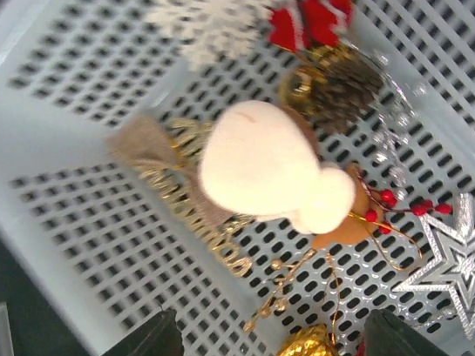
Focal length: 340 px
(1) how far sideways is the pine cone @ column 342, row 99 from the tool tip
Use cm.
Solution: 4.3 cm to the right
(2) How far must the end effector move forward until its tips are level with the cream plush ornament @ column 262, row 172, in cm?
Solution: Approximately 14.0 cm
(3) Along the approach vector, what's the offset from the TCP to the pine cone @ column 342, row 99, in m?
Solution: Approximately 0.149 m
